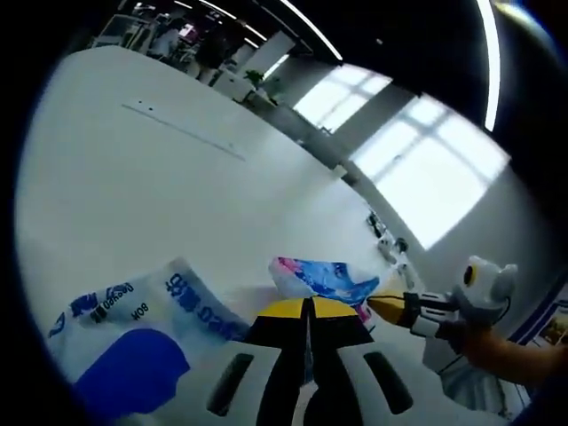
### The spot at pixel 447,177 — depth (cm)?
About 171.8 cm.

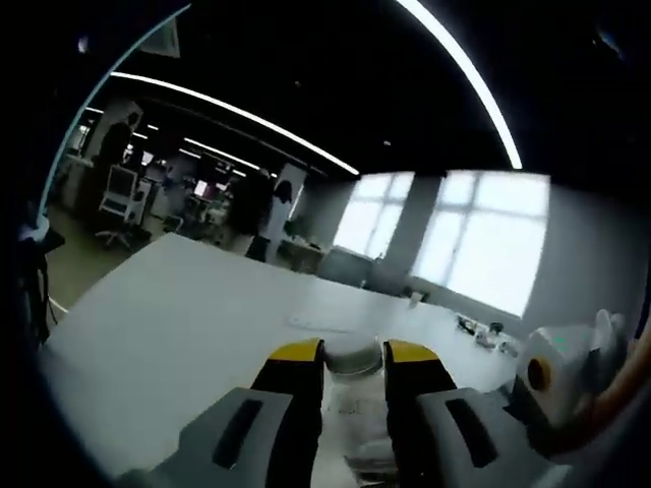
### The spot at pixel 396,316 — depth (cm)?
About 94.3 cm.

